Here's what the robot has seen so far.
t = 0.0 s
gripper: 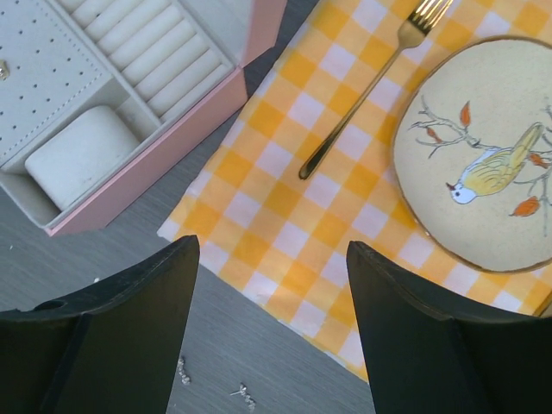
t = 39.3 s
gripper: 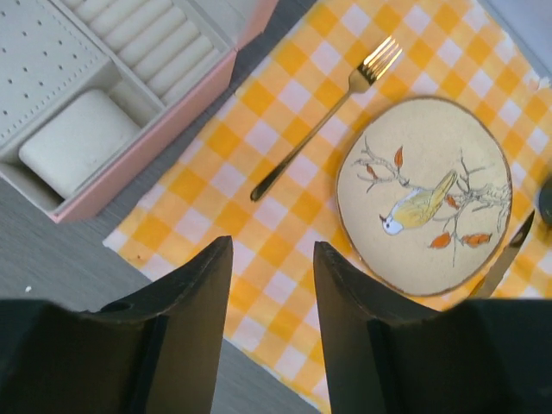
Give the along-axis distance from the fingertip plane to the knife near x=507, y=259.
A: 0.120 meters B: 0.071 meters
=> A
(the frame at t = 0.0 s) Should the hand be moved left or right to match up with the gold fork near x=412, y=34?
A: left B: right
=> B
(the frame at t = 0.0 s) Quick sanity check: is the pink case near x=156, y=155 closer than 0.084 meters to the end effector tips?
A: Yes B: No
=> B
